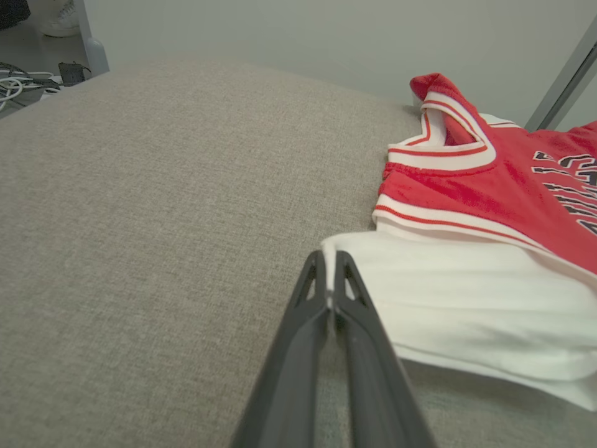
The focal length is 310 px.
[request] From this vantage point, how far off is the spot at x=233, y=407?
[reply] Roughly 12 centimetres.
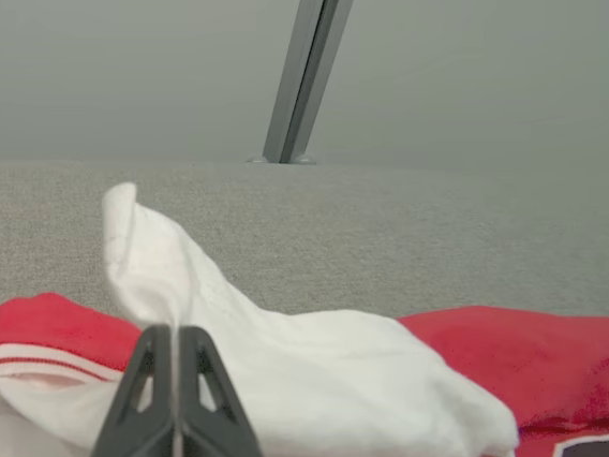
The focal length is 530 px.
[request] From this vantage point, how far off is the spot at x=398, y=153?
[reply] Roughly 76 centimetres.
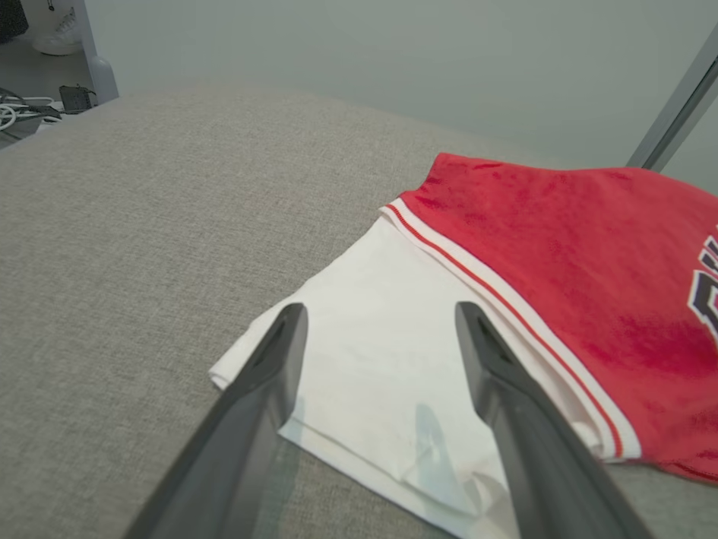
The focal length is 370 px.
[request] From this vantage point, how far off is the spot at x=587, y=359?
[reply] Roughly 15 centimetres.
